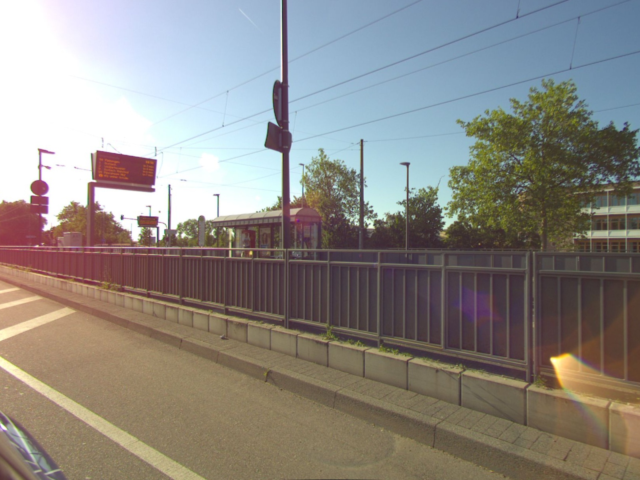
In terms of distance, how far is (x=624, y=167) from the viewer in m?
22.5

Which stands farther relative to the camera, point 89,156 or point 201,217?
point 201,217

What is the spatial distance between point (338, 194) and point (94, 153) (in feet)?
102

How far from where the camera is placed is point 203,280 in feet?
21.1

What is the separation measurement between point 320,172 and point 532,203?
24283mm

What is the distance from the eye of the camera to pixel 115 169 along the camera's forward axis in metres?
11.6

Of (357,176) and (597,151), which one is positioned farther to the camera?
(357,176)

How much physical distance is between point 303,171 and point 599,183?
2725 centimetres

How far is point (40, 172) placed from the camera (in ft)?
52.3

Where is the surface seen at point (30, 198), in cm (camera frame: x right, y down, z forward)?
(-1108, -155, 1577)

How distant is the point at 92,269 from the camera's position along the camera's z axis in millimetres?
10377

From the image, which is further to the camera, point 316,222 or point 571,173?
point 571,173

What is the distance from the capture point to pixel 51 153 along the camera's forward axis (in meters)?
16.0

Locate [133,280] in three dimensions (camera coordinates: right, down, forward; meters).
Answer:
(-3.84, 0.81, 8.42)

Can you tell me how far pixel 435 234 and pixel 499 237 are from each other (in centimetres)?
558

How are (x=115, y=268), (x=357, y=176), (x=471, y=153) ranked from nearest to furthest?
(x=115, y=268) → (x=471, y=153) → (x=357, y=176)

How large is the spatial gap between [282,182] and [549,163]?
25107mm

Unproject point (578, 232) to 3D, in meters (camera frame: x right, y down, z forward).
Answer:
(17.17, -0.47, 25.77)

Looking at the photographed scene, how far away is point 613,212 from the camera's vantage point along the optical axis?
6836cm

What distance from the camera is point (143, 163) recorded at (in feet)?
39.7

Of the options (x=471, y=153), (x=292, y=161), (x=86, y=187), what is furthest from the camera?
(x=471, y=153)

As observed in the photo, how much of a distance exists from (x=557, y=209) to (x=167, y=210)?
61.0 m

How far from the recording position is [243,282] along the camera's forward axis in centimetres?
557
